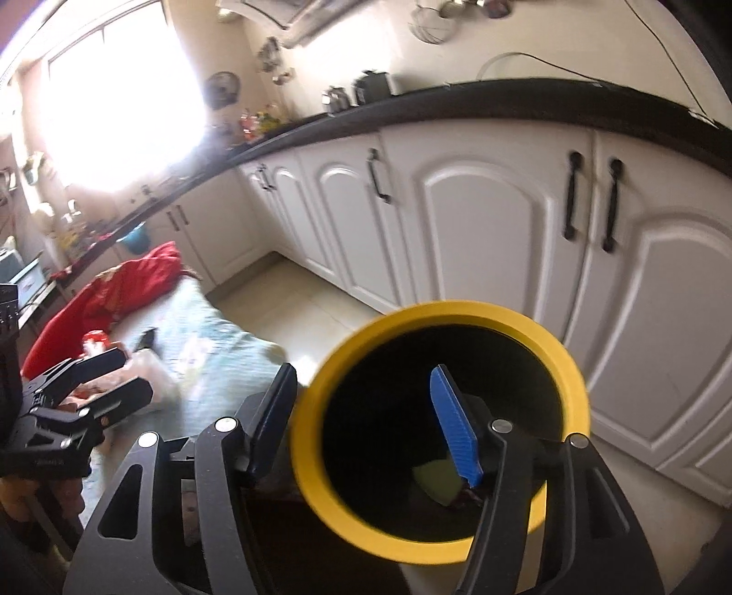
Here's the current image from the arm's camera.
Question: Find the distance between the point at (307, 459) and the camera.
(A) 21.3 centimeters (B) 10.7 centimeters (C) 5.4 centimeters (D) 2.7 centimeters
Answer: A

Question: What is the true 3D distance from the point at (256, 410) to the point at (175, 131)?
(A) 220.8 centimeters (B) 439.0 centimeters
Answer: A

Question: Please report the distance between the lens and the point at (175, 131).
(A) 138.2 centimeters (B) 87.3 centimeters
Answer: A

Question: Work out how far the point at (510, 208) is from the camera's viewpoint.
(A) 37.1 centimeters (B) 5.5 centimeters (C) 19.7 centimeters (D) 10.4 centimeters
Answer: A

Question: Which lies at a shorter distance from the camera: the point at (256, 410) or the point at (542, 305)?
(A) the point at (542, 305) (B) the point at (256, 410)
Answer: B

